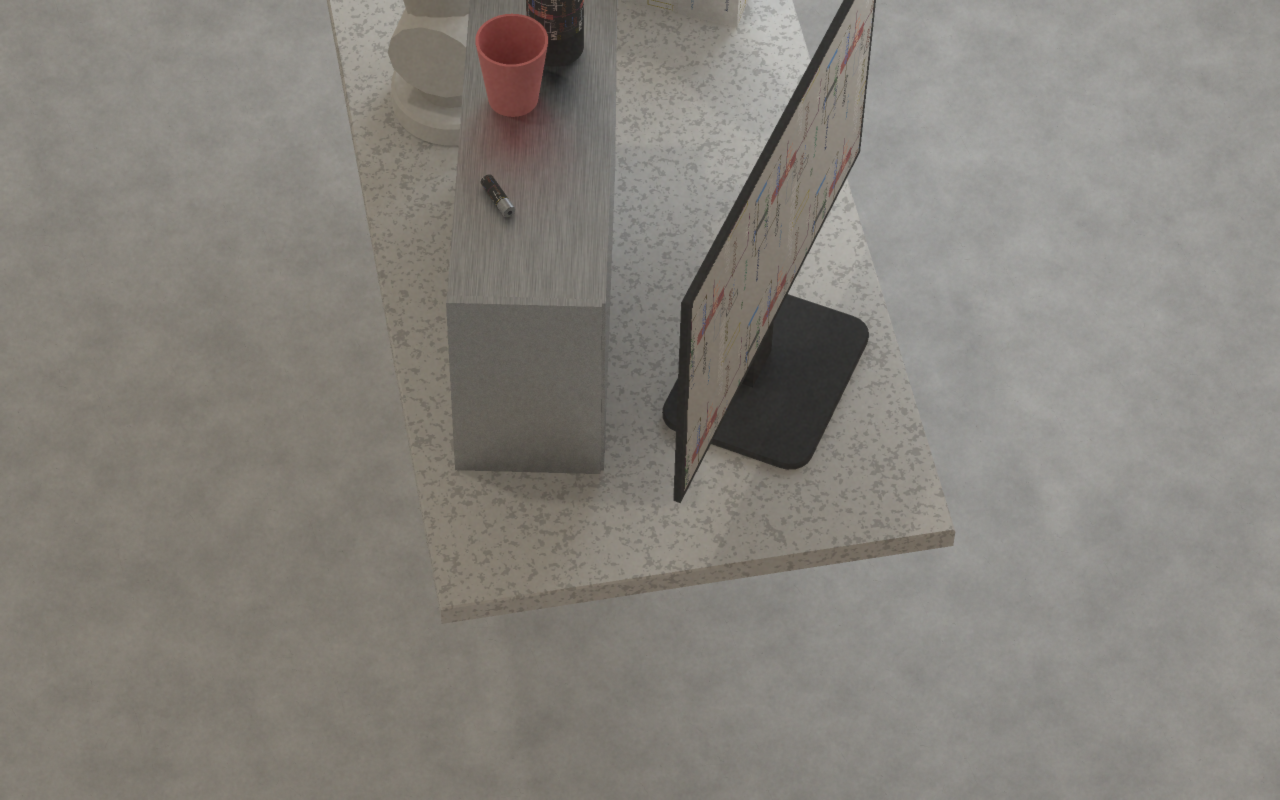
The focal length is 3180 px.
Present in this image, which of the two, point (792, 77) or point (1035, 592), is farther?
point (1035, 592)

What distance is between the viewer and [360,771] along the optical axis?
3.856m

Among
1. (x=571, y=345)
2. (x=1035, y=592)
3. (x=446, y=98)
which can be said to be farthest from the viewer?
(x=1035, y=592)

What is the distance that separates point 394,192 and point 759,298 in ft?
1.778

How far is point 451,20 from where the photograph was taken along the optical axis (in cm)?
351.6

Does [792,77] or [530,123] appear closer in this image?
[530,123]

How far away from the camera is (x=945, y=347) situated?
4.265 m

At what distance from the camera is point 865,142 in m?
4.486

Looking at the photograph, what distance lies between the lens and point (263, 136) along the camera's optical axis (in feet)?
14.685

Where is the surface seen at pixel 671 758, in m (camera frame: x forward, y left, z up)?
(3.873, -0.038, -0.437)

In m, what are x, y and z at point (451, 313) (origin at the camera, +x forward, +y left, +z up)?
(3.152, 0.187, 0.086)

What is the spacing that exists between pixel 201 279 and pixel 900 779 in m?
1.196

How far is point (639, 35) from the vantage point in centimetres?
374.9

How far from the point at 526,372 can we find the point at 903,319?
3.838 ft

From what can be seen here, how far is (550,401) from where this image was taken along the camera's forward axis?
3.263 meters

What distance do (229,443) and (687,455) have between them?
1138mm

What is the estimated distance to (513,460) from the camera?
3.346 metres
